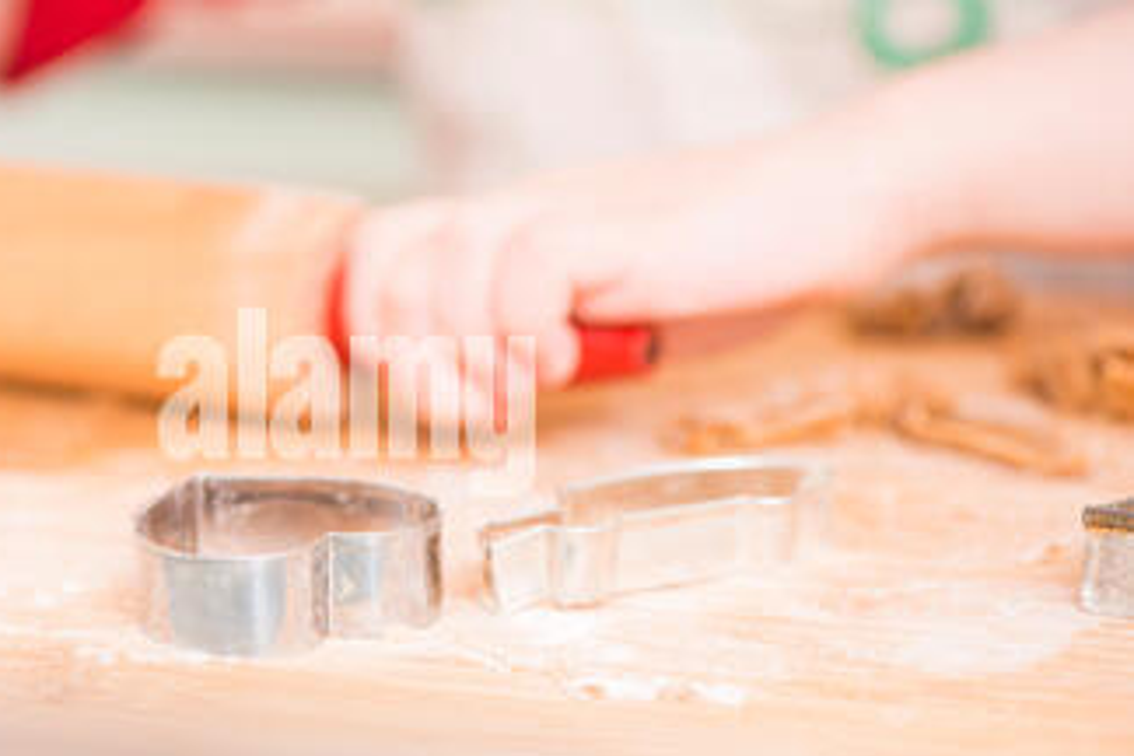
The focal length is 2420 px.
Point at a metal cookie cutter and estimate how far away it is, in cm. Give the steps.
Location: (652, 530)
Edges: (484, 568), (824, 488)
Span in pixels = √((824 − 484)² + (568 − 488)²) = 349 px
Physical span ≈ 8.5 cm
Distance = focal length × physical span / span in pixels = 2420 × 8.5 / 349 = 58.9 cm
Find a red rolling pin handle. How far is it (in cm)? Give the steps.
Location: (589, 337)
Edges: (330, 316), (656, 358)
Span in pixels = √((656 − 330)² + (358 − 316)²) = 329 px
Physical span ≈ 9.1 cm
Distance = focal length × physical span / span in pixels = 2420 × 9.1 / 329 = 66.9 cm
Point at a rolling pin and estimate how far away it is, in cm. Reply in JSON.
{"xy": [92, 271], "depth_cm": 71.1}
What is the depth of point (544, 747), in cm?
53.4
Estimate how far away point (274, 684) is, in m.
0.549
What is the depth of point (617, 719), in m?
0.537
